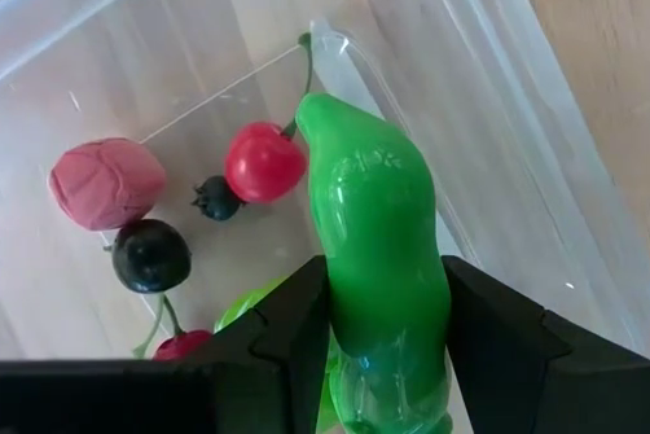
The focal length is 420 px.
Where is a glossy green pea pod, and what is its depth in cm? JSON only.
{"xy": [372, 187], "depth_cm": 8.5}
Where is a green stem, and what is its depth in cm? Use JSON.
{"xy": [286, 134], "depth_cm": 13.5}
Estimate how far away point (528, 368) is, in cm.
6.3
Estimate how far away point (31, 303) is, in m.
0.169
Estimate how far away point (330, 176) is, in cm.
8.8
